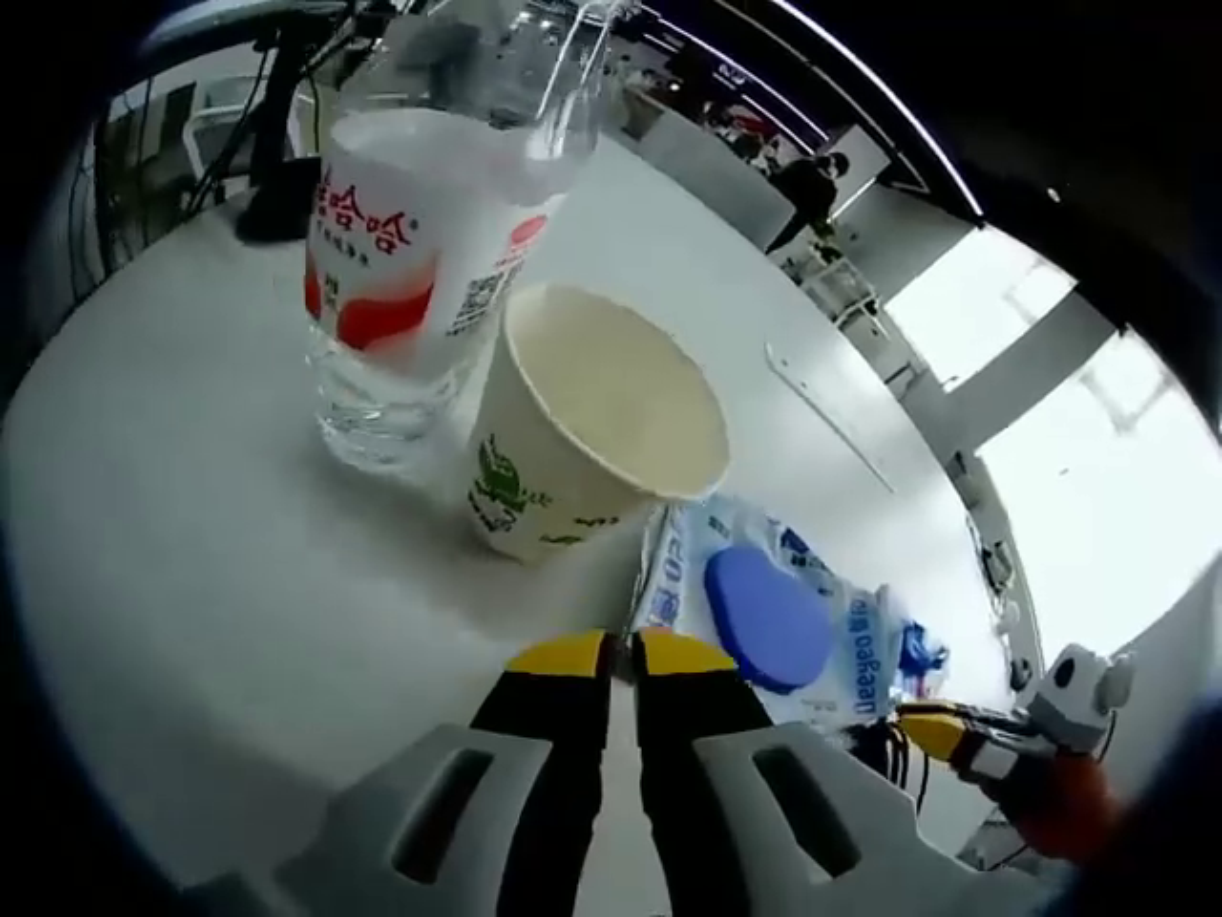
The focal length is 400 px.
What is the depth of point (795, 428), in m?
0.364
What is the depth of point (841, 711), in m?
0.181
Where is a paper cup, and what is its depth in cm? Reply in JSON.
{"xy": [558, 434], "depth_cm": 8.4}
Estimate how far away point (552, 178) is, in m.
0.068
